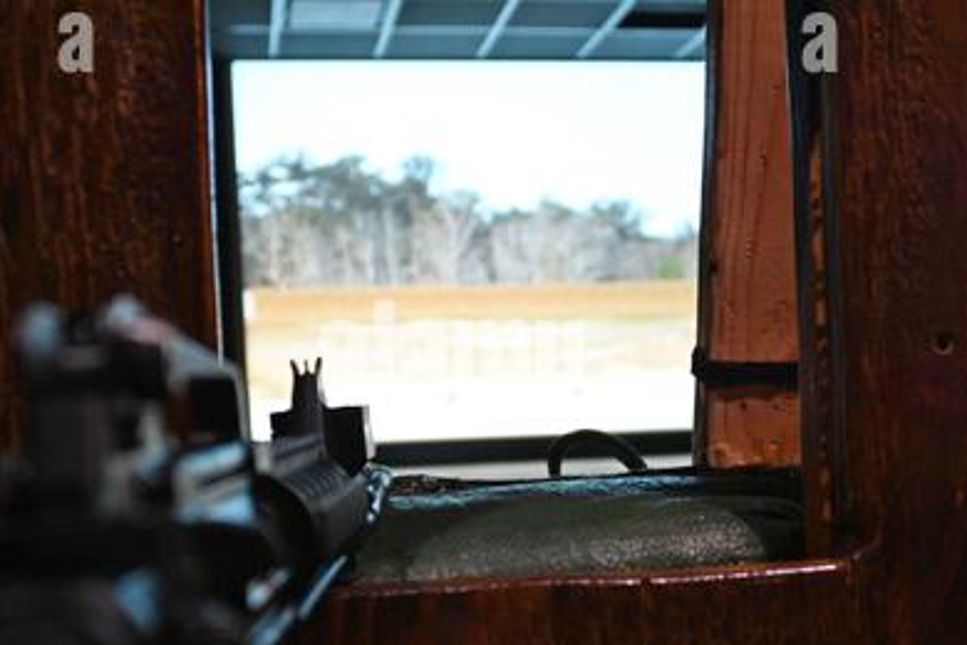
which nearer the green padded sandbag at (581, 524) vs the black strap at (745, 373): The green padded sandbag
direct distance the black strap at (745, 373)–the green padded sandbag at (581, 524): 19 in
